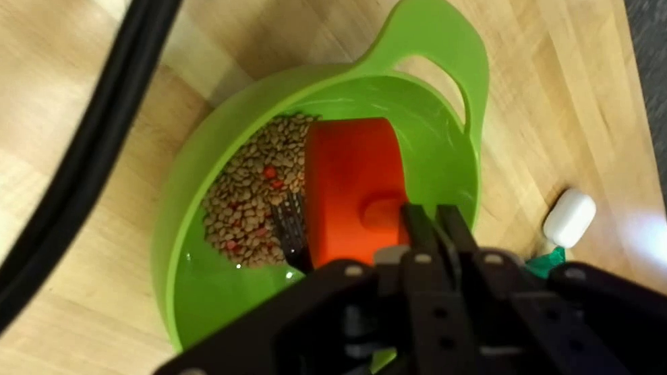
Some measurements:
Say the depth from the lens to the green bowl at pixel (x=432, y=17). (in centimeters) 23 cm
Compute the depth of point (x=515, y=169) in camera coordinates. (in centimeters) 46 cm
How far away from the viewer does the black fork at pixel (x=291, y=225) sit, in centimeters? 31 cm
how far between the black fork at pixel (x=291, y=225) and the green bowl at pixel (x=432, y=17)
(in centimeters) 15 cm
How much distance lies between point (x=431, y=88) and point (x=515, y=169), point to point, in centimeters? 25 cm
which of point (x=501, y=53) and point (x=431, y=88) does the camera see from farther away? point (x=501, y=53)
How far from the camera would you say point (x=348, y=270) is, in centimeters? 12 cm
